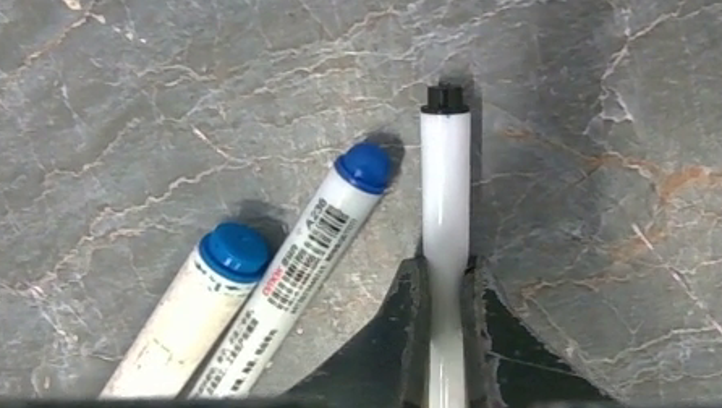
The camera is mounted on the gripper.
**Question:** Tell me the distance from the camera to the surface at (581, 188).
(A) 10cm (B) 20cm (C) 14cm
**Answer:** C

**Question:** what's the real distance the surface at (161, 300) to the surface at (700, 83)
(A) 7cm (B) 13cm (C) 4cm (D) 25cm
**Answer:** B

**Question:** Which of the slim white pen at pixel (445, 191) and the surface at (161, 300) is at the greater distance from the camera?
(A) the slim white pen at pixel (445, 191) (B) the surface at (161, 300)
**Answer:** B

**Question:** depth from camera for the surface at (450, 267)
(A) 7cm (B) 14cm
**Answer:** B

